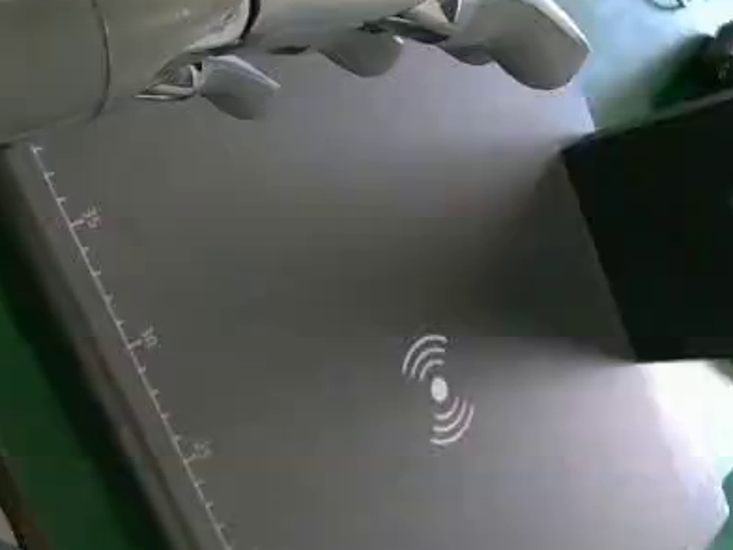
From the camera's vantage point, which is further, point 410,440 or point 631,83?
point 631,83

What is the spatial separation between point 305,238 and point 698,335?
0.758 ft

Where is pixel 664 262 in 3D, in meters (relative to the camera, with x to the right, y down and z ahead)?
(0.160, -0.007, 0.426)

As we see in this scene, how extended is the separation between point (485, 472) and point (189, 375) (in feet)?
0.515

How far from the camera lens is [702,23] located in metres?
0.655

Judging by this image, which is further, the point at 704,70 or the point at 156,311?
the point at 704,70

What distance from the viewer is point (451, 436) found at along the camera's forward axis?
1.190ft

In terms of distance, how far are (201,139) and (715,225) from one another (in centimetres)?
25.6

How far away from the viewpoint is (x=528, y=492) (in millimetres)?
388

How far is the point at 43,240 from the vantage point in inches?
10.29

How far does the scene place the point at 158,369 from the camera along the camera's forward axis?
277 mm

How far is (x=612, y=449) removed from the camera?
1.442 ft

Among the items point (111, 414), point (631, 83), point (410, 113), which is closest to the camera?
point (111, 414)

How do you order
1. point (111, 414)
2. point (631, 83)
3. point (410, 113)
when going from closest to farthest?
1. point (111, 414)
2. point (410, 113)
3. point (631, 83)

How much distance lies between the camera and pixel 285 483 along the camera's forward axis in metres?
0.300

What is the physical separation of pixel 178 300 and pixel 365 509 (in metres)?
0.114

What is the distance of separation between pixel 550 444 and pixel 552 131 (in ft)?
0.579

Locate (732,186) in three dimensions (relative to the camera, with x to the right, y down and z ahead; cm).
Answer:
(17.9, -4.3, 38.6)

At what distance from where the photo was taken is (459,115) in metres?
0.408

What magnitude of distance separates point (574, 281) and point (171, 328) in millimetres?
246

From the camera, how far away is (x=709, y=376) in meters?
0.558

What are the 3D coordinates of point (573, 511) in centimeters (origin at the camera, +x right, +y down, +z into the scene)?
(10.6, 12.1, 40.6)

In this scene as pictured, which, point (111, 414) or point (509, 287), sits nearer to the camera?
point (111, 414)
